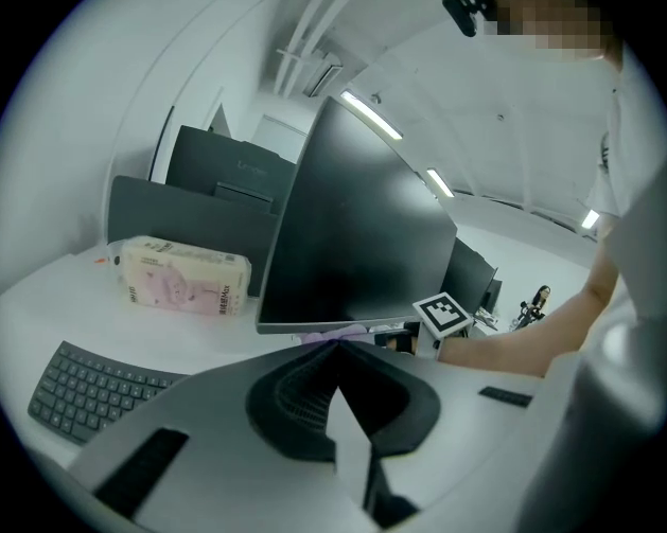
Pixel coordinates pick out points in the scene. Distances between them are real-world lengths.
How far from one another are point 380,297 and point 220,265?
0.34 m

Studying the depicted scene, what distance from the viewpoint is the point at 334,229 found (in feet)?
0.69

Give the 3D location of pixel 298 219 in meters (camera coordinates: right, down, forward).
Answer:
(-0.041, -0.055, 0.181)

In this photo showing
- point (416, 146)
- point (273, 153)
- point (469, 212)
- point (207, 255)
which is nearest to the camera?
point (207, 255)

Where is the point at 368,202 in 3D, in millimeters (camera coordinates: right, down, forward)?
(54, -98, 232)

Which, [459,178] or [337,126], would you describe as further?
[459,178]

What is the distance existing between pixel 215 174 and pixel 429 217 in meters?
0.62

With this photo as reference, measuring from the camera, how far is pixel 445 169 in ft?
10.72

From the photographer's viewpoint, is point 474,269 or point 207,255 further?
point 474,269

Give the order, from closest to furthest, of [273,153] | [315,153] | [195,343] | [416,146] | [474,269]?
[315,153]
[195,343]
[273,153]
[474,269]
[416,146]

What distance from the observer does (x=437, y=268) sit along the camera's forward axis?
0.44 m

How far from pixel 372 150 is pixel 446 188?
4012mm

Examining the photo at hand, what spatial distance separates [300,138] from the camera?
7.200 ft

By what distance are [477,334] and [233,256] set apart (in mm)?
1322

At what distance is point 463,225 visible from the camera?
12.413 ft

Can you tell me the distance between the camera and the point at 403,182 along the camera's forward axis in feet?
0.86

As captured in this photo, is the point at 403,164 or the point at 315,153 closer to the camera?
the point at 315,153

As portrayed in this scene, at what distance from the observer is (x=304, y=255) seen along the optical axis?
0.650ft

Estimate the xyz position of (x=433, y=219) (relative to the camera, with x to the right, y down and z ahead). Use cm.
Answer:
(25.0, -11.7, 35.5)

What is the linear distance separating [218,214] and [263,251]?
14.9cm

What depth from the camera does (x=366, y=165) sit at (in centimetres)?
21.0

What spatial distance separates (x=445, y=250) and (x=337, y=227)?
42.0 cm

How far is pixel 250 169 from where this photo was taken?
430 mm
